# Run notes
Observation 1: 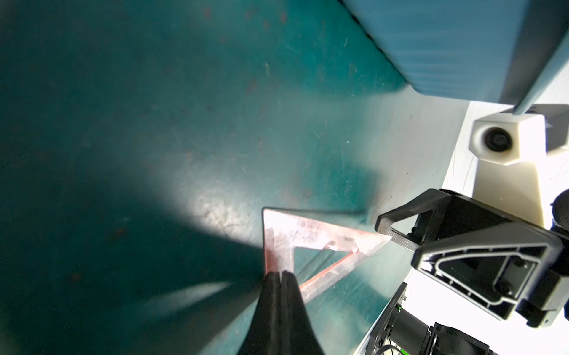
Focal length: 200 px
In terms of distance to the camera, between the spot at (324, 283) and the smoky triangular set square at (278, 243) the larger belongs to the spot at (324, 283).
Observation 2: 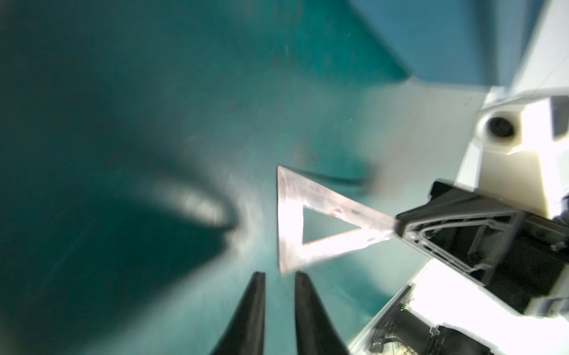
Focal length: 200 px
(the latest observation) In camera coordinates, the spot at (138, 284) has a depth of 79 mm.
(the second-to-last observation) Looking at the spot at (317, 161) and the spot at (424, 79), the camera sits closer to the spot at (317, 161).
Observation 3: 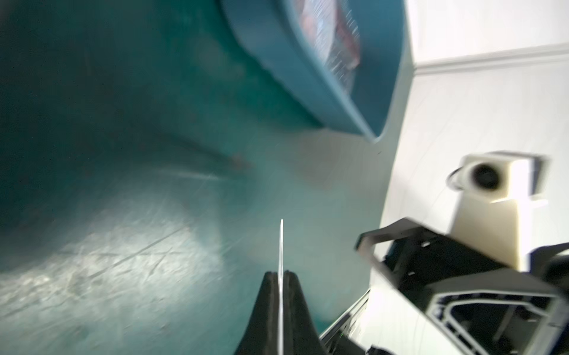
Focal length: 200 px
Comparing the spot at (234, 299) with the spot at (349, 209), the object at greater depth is the spot at (349, 209).
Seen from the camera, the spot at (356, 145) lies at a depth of 356 mm.
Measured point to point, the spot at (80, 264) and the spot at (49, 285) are 12 mm apart.
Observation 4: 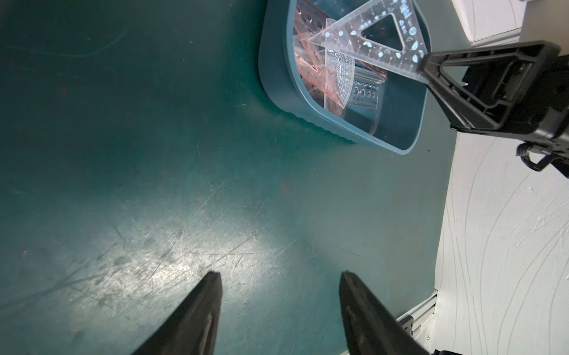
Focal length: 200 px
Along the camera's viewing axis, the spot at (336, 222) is 291 mm out.
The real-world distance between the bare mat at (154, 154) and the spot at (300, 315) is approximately 257 mm.
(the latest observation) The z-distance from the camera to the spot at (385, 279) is 406 mm.
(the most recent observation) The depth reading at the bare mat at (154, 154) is 151 mm.
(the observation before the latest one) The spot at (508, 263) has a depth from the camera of 140 mm.
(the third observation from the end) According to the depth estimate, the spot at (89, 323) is 72 mm from the camera.
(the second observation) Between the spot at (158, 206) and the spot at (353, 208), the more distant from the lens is the spot at (353, 208).
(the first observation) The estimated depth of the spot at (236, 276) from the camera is 80 mm.
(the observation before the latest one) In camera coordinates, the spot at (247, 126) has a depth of 166 mm.
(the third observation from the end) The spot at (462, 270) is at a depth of 166 mm.
